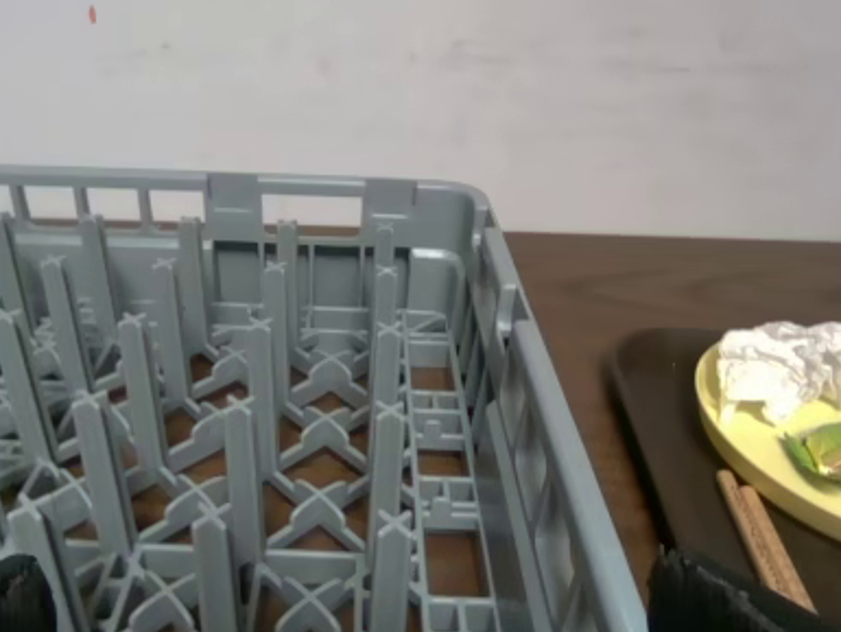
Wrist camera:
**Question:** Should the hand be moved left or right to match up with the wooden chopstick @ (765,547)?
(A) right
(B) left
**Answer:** (A) right

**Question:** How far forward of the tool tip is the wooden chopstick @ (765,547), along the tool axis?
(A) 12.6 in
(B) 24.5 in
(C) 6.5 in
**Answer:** (C) 6.5 in

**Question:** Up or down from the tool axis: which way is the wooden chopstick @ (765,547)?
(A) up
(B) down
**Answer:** (B) down

